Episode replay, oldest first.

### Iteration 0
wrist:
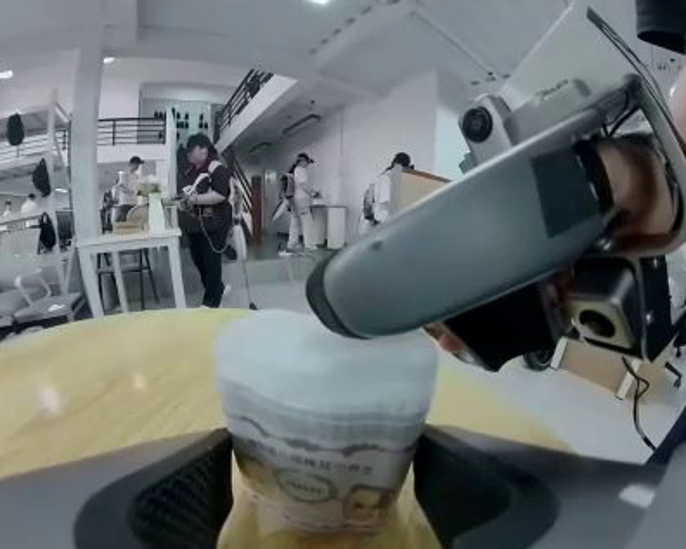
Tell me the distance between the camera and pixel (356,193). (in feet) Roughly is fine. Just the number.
15
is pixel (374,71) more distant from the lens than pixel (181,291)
Yep

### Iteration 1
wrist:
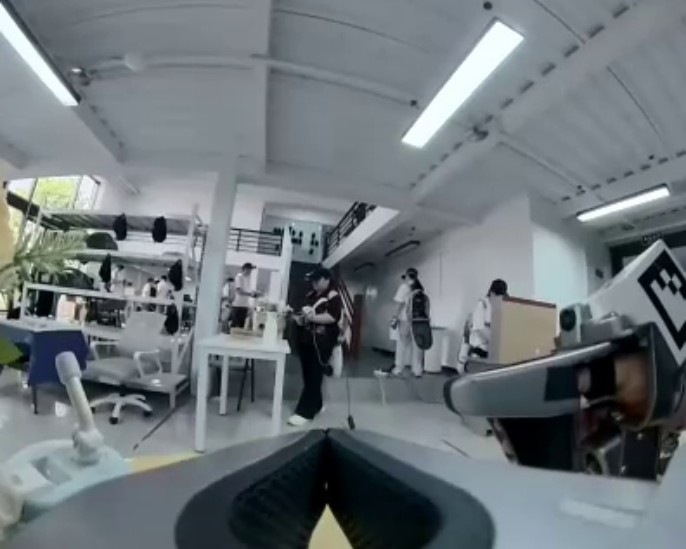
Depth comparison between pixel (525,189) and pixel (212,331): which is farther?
pixel (525,189)
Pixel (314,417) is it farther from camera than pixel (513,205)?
Nope
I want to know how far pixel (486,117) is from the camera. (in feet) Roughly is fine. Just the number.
7
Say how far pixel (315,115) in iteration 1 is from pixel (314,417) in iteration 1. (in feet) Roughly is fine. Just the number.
10
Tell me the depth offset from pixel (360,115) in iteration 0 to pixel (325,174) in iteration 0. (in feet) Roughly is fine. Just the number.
3
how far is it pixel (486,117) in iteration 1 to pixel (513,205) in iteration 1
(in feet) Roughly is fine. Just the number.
6
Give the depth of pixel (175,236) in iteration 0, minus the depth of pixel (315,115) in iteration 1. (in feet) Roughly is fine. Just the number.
-4
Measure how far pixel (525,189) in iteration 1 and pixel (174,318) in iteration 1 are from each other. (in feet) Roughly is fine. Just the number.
15
